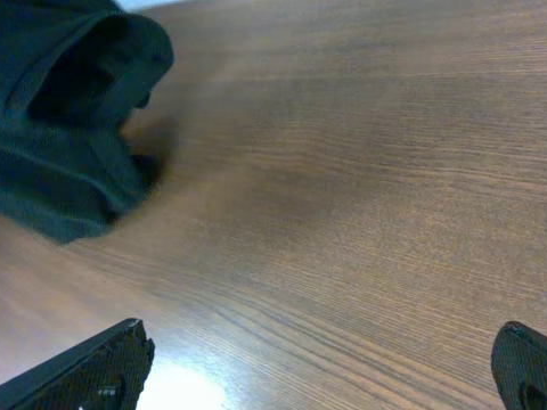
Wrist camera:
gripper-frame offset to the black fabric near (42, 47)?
20.7 cm to the left, 6.4 cm up and 22.0 cm forward
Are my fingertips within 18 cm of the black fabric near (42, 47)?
Nope
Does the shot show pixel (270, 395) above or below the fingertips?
Below
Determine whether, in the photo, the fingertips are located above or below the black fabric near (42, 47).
Below
